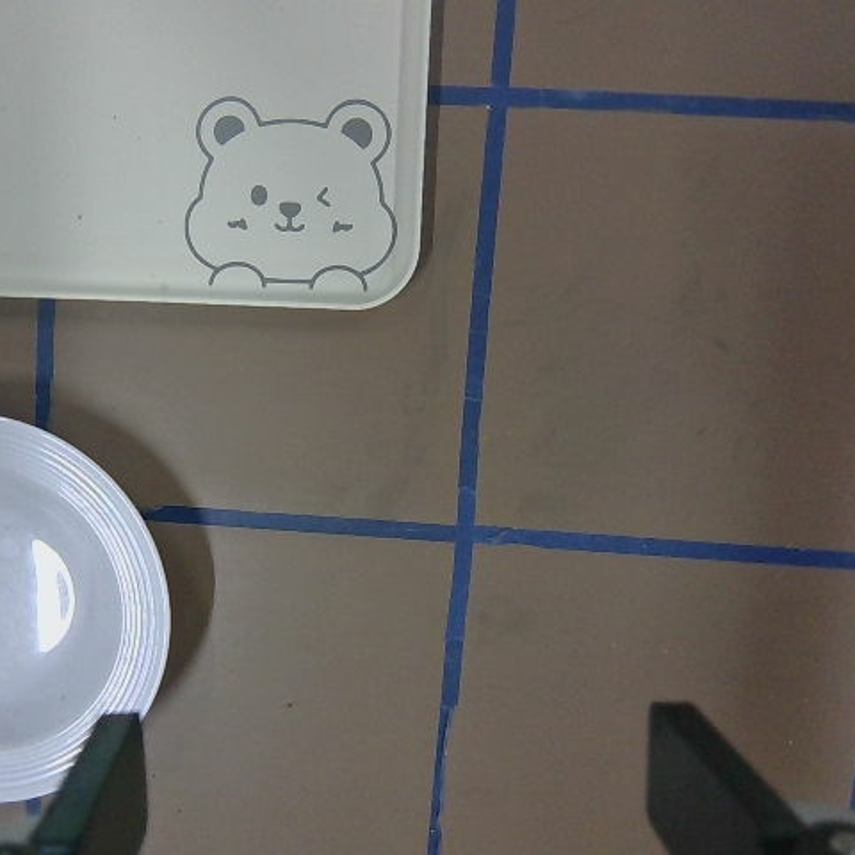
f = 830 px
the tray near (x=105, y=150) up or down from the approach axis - up
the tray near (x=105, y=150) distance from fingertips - 0.384 meters
